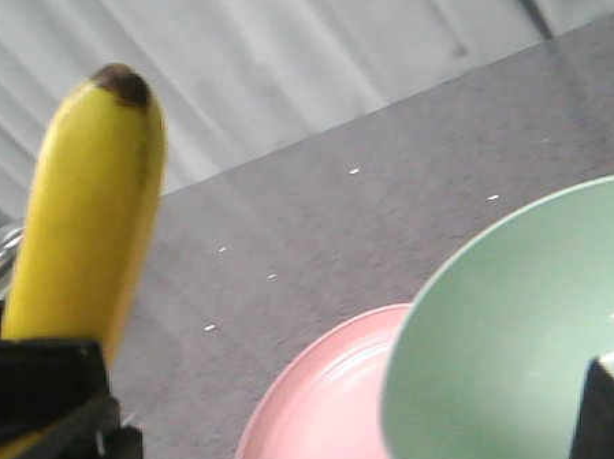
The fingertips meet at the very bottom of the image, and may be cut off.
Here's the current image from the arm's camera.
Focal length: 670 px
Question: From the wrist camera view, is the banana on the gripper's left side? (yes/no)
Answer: Yes

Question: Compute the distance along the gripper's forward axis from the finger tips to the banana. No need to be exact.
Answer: The along-axis distance from the fingertips to the banana works out to 8 cm.

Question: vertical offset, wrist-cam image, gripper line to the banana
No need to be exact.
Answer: Seen from the wrist camera, the banana sits off the gripper axis vertically, at 2 cm up.

